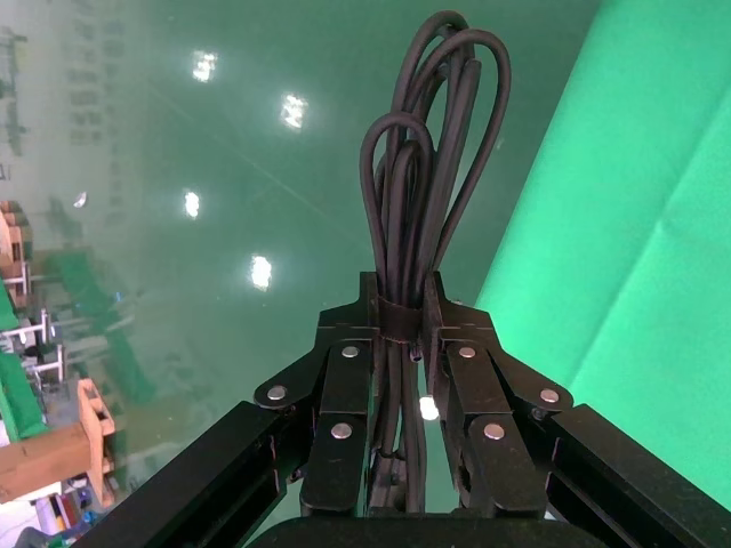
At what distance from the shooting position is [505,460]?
87 millimetres

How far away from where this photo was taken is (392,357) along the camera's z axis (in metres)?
0.155

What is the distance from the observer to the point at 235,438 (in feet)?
0.311

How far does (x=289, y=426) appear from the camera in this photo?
105mm

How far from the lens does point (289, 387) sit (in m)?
0.111

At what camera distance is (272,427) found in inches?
3.92

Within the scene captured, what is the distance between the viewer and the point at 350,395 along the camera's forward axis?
105 millimetres

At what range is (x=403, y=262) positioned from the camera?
15.5 cm
